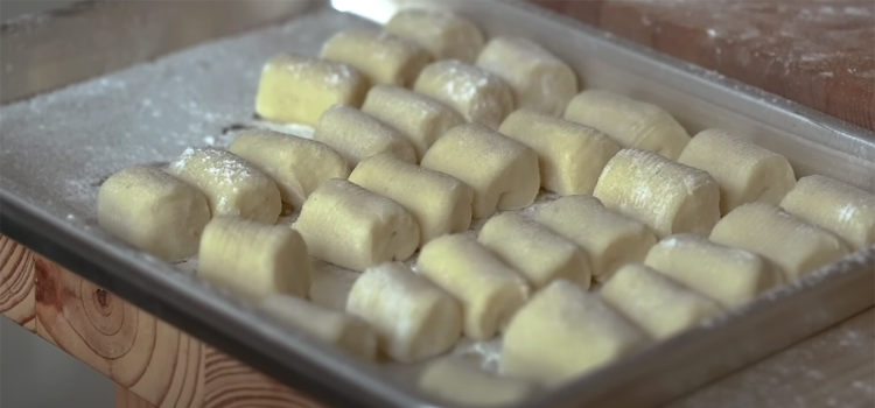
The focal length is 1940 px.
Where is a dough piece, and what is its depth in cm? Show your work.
Pixel: (566, 336)
Endpoints: (502, 347), (639, 329)
Apparent size = √((639 − 502)² + (347 − 329)²) = 138 px
Real size ≈ 3.5 cm
Depth = focal length × real size ÷ apparent size = 1940 × 3.5 ÷ 138 = 49.2 cm
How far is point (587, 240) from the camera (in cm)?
54.4
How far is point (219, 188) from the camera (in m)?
0.572
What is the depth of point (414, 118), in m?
0.623
